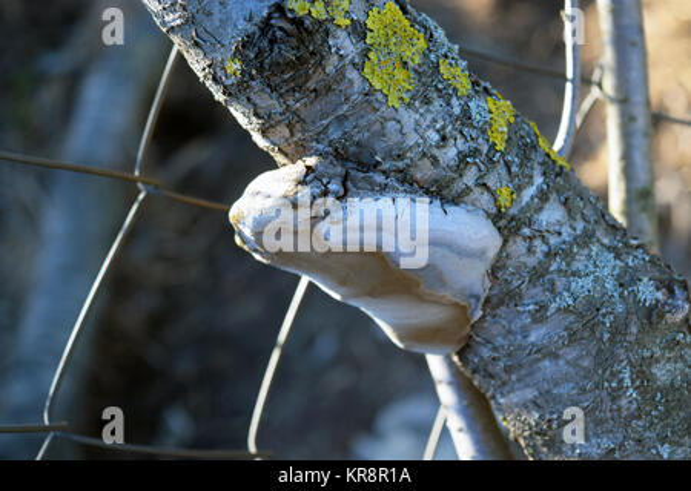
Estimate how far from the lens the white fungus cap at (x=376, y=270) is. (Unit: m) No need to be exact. 0.42
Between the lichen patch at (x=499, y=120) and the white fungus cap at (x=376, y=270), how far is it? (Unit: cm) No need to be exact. 8
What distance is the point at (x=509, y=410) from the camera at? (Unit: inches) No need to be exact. 19
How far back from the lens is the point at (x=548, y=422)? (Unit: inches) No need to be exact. 18
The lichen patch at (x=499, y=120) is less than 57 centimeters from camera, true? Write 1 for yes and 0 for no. 1
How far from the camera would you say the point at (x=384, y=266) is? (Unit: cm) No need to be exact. 42
